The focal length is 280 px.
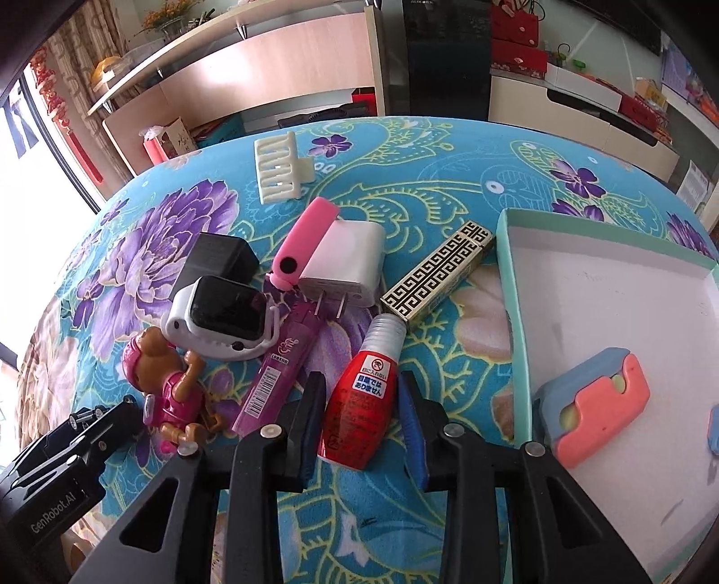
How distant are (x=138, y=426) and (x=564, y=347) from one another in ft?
0.837

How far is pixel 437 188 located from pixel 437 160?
0.132 feet

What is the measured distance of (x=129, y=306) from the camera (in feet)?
0.585

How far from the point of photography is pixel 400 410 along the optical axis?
0.108m

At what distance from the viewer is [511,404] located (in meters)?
0.111

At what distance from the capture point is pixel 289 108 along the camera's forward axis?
1.226 metres

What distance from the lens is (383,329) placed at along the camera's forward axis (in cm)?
12.8

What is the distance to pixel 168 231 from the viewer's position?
0.727ft

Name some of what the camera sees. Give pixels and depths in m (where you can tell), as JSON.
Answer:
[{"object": "black-and-gold patterned box", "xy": [437, 272], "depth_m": 0.139}, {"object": "white charger", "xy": [348, 265], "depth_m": 0.137}, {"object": "white smartwatch", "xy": [220, 316], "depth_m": 0.113}, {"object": "blue-and-coral cutter", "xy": [597, 400]}, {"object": "purple lighter", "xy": [281, 359], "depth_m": 0.133}, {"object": "red glue bottle", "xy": [364, 404], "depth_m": 0.106}]

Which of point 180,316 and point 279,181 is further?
point 279,181

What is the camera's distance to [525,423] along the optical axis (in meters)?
0.083

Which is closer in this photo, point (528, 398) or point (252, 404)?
point (528, 398)

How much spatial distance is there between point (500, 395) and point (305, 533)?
11.3cm

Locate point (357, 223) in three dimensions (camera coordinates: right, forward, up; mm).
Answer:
(0, 150, 48)

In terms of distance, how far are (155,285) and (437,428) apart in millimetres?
229

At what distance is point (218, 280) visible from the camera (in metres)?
0.120

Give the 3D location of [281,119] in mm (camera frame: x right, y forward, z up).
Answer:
(-357, 1030, 886)

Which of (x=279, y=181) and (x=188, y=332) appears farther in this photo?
(x=279, y=181)
